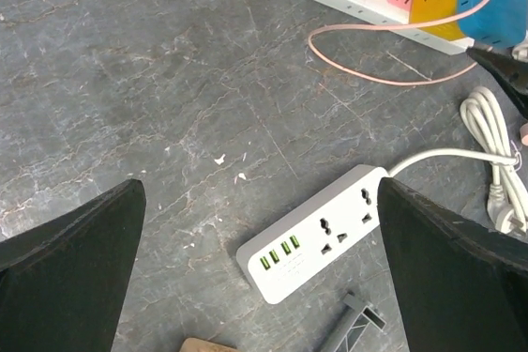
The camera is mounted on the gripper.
Reading the picture like a line of English text, which of the power strip near (x=311, y=236) or the blue plug near (x=493, y=26) would you reach last? Answer in JSON.
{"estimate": "the blue plug"}

In the camera image, is it false that the power strip near (x=311, y=236) isn't on the blue plug near (x=493, y=26)'s right? Answer in JSON.
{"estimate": "no"}

